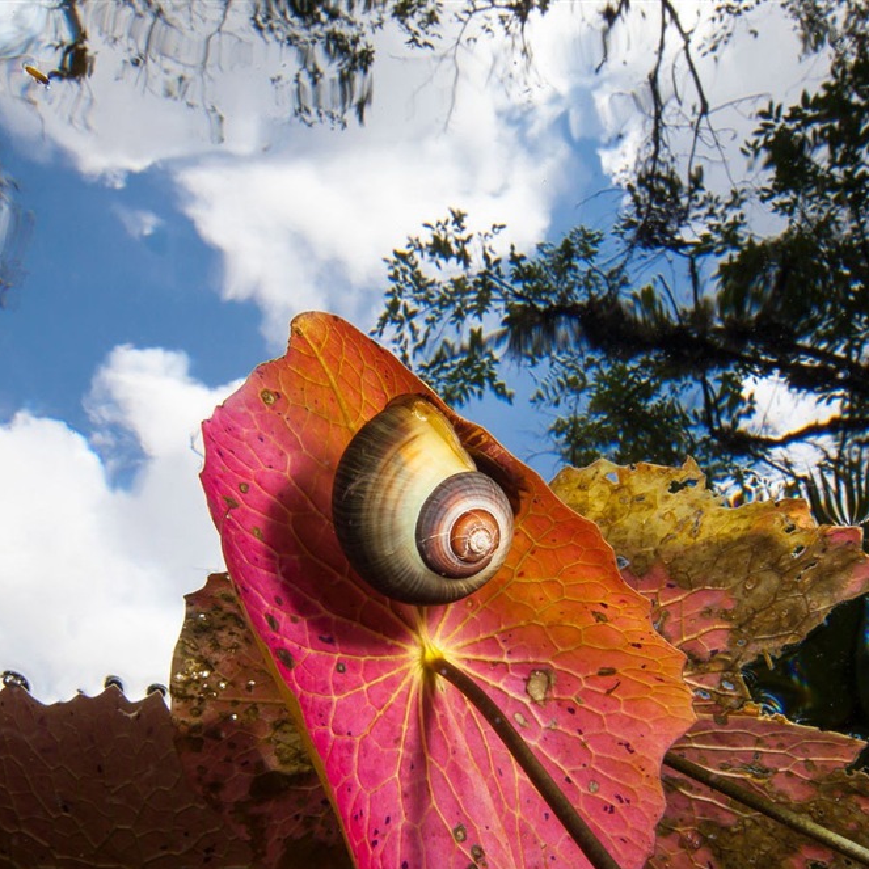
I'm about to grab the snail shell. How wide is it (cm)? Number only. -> 4.3
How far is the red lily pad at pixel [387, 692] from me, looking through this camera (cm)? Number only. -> 21.2
